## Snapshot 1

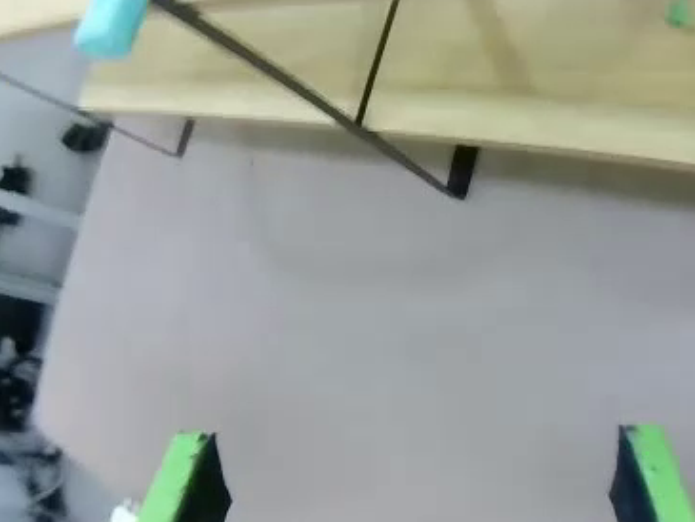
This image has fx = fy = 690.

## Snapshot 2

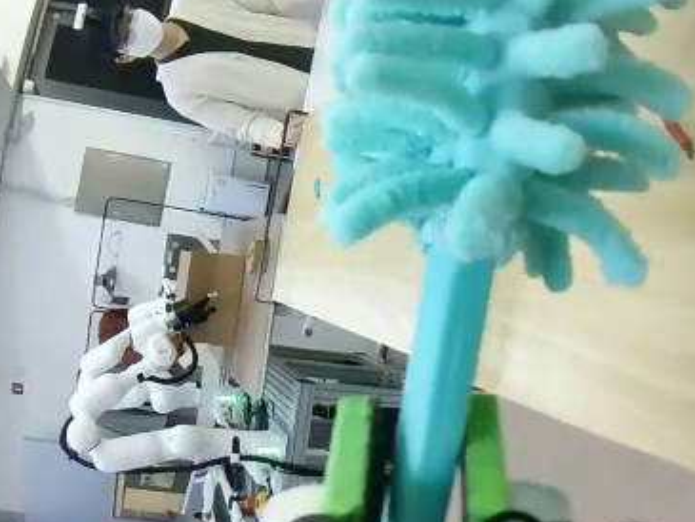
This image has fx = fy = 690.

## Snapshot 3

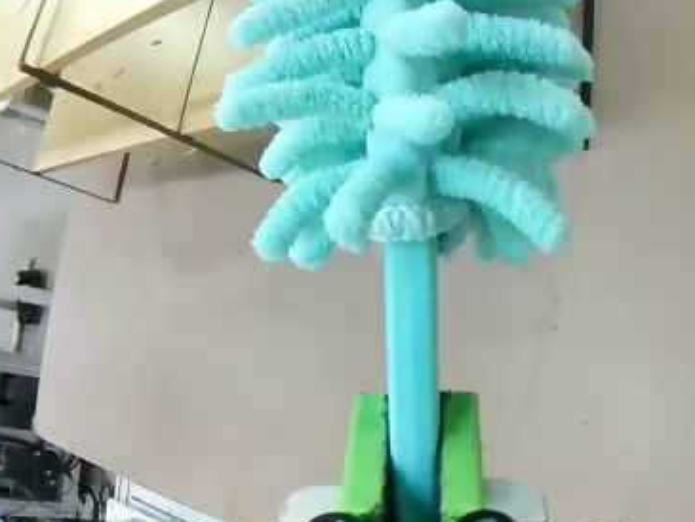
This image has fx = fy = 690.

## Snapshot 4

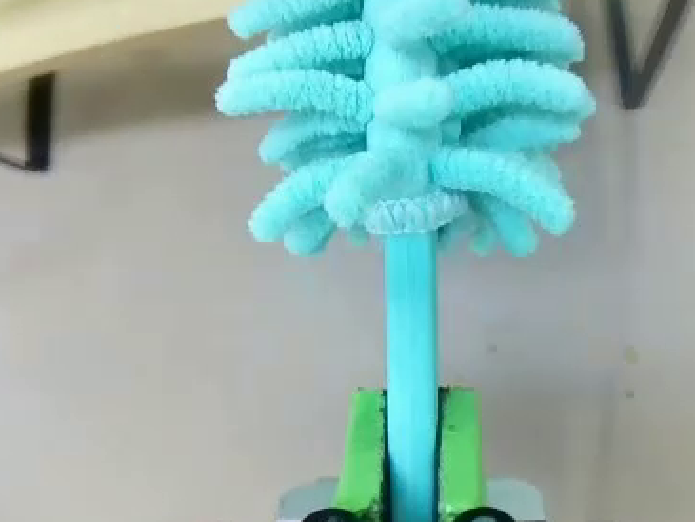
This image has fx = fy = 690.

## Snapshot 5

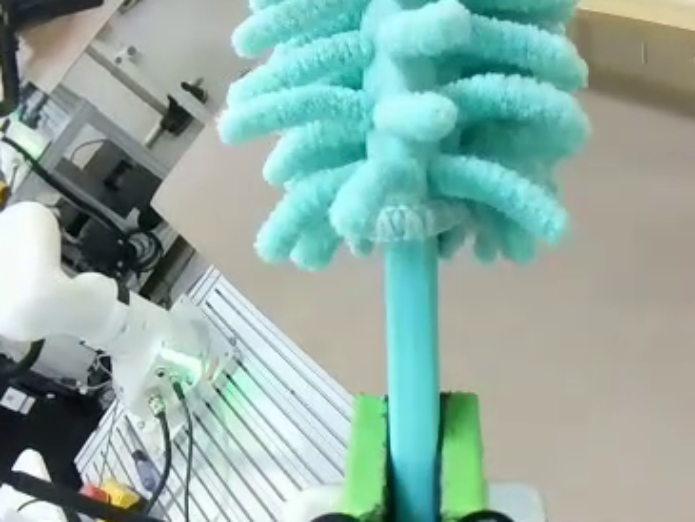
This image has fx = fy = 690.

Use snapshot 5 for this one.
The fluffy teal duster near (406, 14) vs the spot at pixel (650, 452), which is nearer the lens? The fluffy teal duster near (406, 14).
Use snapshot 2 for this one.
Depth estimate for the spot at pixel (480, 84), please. Approx. 4.3 inches.
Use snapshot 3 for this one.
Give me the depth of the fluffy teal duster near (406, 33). Approx. 4.2 inches.
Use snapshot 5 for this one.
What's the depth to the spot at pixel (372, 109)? Approx. 4.4 inches.
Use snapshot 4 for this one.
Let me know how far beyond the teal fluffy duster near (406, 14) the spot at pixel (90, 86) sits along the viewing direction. Approx. 14.0 inches.
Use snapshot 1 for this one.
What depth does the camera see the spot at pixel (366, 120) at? Approx. 19.0 inches.
